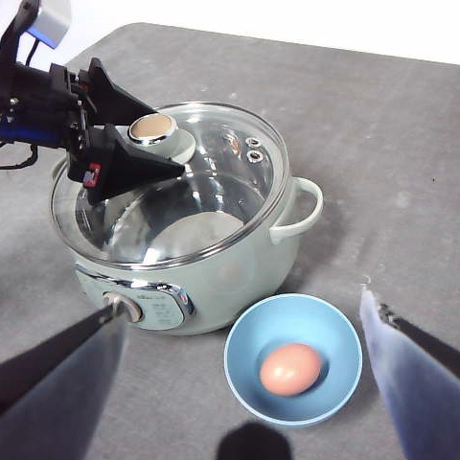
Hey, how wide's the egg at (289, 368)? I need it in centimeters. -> 5.8 centimeters
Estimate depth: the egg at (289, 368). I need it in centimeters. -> 38.5 centimeters
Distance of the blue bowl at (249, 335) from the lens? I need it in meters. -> 0.416 meters
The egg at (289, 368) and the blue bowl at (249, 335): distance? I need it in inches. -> 2.0 inches
